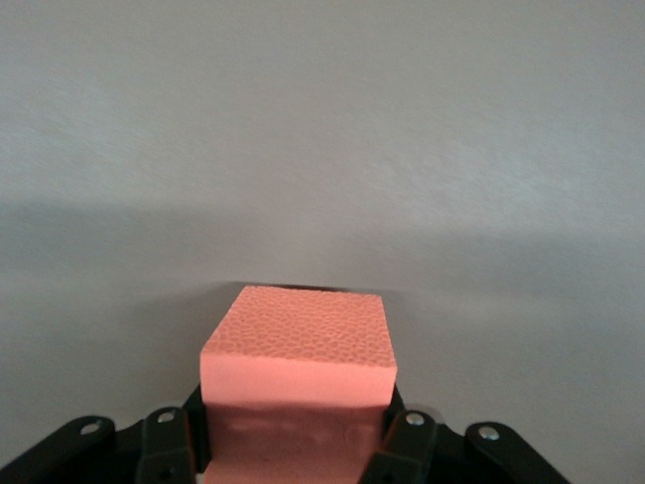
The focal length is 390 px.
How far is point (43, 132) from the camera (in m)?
0.177
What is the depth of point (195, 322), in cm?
19.2
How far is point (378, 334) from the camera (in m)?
0.140
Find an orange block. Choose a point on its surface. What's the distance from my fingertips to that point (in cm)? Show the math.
Where the fingertips would meet: at (301, 394), depth ≈ 16.4 cm
Orange block: at (298, 365), depth ≈ 11.7 cm
Ahead = object depth - fingertip depth = 11.7 - 16.4 = -4.7 cm
Right of the fingertips ≈ 0.2 cm
Down from the fingertips ≈ -2.6 cm
Total distance = sqrt(ahead^2 + right^2 + down^2) = sqrt((-4.7)^2 + 0.2^2 + (-2.6)^2) = 5.4 cm
